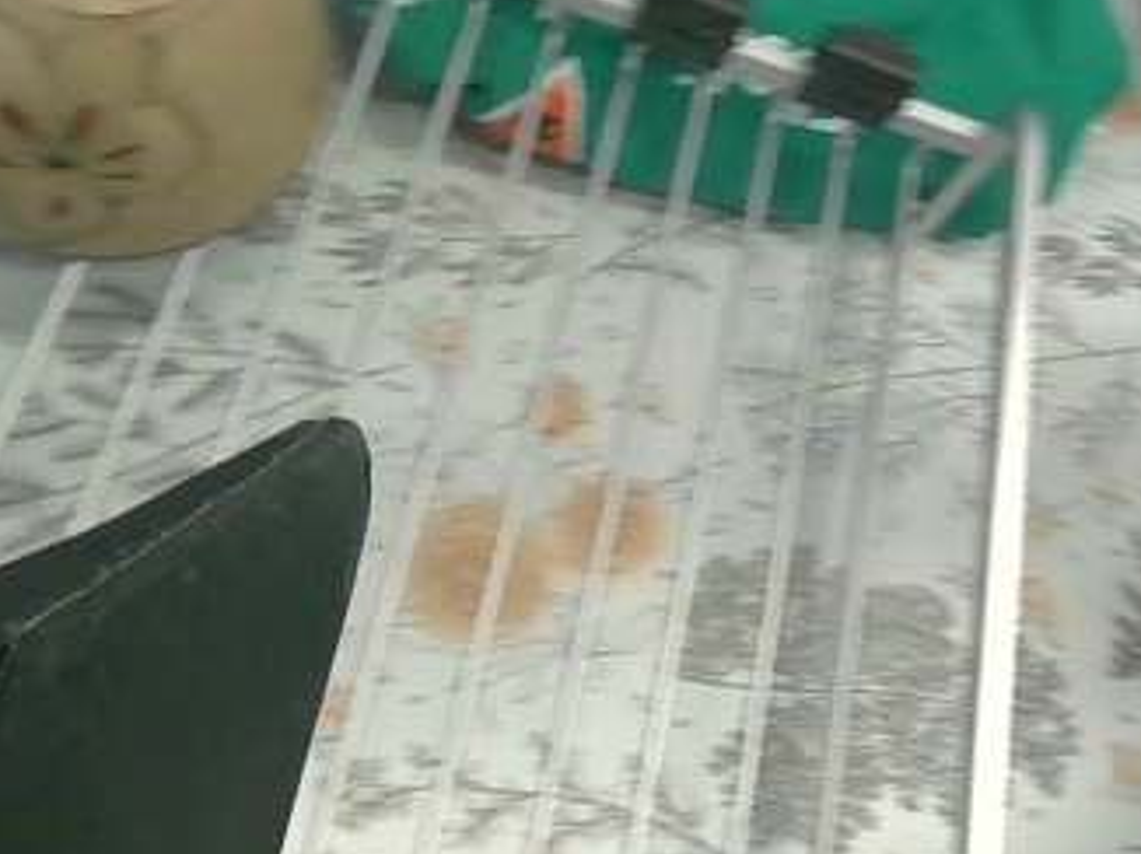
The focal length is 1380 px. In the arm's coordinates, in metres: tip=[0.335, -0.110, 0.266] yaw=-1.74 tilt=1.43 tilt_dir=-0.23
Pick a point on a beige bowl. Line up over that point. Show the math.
Beige bowl: at (92, 33)
Going straight down, the gripper lands at: (381, 816)
Error right in the image ≈ -0.100 m
Error up in the image ≈ 0.136 m
Image right, in the arm's axes = (cos(yaw), sin(yaw)) = (cos(-1.74), sin(-1.74)) = (-0.168, -0.986)
Image up, in the arm's axes = (-sin(yaw), cos(yaw)) = (0.986, -0.168)
Move = error right × image right + error up × image up = -0.100 × (-0.168, -0.986) + 0.136 × (0.986, -0.168) = (0.151, 0.076) m
Target = tip + move = (0.335, -0.110) + (0.151, 0.076) = (0.486, -0.034) m
Distance to move = √(0.151² + 0.076²) = 0.169 m
Lined up before moving (within 0.02 m)? 0.169 ≥ 0.02, so no
